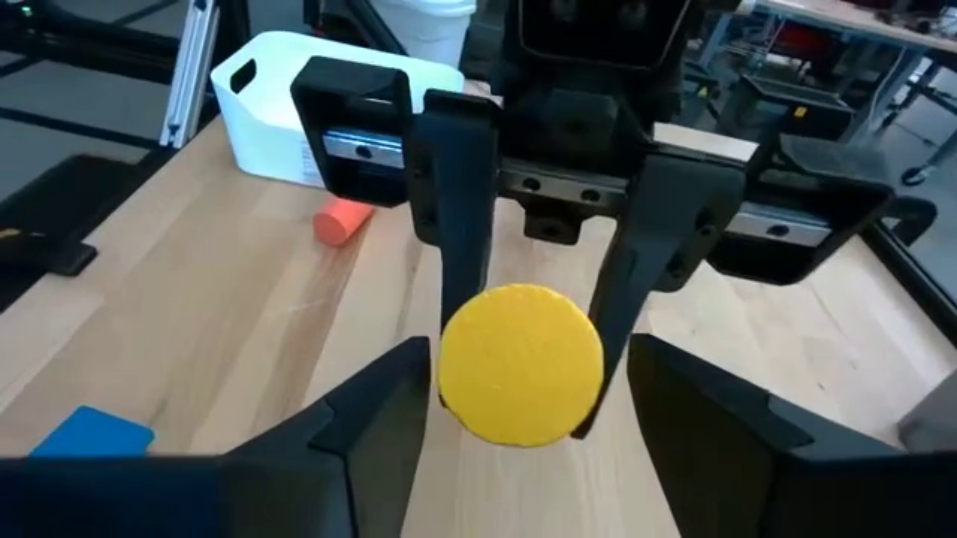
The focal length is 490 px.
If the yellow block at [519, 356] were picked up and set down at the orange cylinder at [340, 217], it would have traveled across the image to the left.
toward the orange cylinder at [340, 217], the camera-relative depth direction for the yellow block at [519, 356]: farther
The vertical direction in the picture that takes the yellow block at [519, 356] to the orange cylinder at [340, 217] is up.
